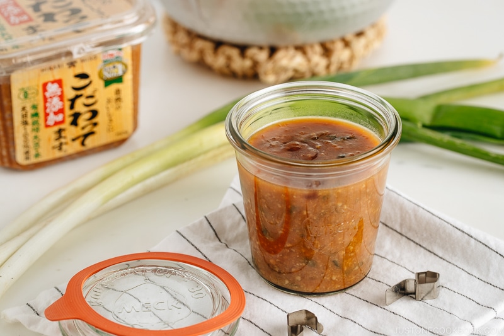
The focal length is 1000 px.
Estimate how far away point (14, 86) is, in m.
0.606
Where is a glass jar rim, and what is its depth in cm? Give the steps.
Position in the image: (305, 91)
Edges: (226, 118), (400, 121)
Span in pixels = √((400 - 226)² + (121 - 118)²) = 174 px
Actual span ≈ 9.0 cm
Distance from the camera = focal length · actual span / span in pixels = 1000 · 9.0 / 174 = 51.7 cm
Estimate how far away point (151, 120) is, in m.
0.717
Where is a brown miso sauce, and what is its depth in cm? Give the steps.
Position in the image: (312, 212)
Edges: (311, 292), (314, 117)
Span in pixels = √((314 - 311)² + (292 - 117)²) = 175 px
Actual span ≈ 8.9 cm
Distance from the camera = focal length · actual span / span in pixels = 1000 · 8.9 / 175 = 50.9 cm
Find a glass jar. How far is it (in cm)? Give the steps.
Position in the image: (312, 193)
Edges: (312, 81), (312, 293)
Span in pixels = 293 - 81 = 212 px
Actual span ≈ 10.7 cm
Distance from the camera = focal length · actual span / span in pixels = 1000 · 10.7 / 212 = 50.5 cm
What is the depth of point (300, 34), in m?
0.708
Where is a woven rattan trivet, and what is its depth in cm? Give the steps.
Position in the image: (276, 55)
Edges: (172, 50), (375, 48)
Span in pixels = √((375 - 172)² + (50 - 48)²) = 203 px
Actual span ≈ 15.0 cm
Distance from the camera = focal length · actual span / span in pixels = 1000 · 15.0 / 203 = 73.9 cm
